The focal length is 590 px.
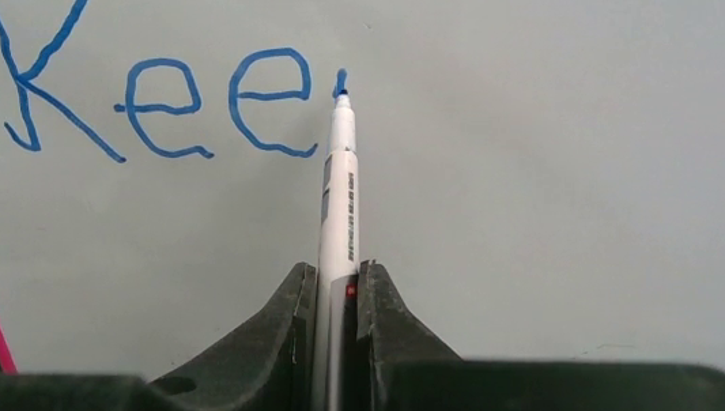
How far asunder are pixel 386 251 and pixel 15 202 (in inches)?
5.90

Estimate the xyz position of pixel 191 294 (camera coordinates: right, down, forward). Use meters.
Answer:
(-0.077, 0.040, 0.267)

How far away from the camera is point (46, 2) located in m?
0.181

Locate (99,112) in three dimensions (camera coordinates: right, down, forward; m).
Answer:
(-0.091, -0.032, 0.206)

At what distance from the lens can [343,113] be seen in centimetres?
18.6

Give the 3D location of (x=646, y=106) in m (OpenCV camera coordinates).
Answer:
(0.112, -0.039, 0.230)

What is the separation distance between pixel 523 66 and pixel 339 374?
14.5 centimetres

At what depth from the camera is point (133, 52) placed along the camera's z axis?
194 mm

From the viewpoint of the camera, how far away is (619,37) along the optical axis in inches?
8.25

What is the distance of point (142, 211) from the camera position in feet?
0.770

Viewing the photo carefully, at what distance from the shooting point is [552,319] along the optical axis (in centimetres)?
30.8

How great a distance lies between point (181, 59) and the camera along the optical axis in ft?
0.648

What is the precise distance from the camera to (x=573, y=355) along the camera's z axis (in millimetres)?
332

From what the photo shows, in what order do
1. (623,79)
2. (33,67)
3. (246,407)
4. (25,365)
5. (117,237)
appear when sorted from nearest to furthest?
(246,407) → (33,67) → (623,79) → (117,237) → (25,365)

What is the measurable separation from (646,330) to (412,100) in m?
0.205

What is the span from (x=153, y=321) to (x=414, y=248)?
0.413 feet

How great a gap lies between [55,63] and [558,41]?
171mm

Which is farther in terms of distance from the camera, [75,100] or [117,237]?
[117,237]

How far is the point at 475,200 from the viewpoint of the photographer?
250 mm

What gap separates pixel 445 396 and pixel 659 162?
0.813ft

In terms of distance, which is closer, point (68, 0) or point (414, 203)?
point (68, 0)

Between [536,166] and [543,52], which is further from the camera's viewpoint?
[536,166]

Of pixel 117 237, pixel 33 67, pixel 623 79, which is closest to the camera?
pixel 33 67
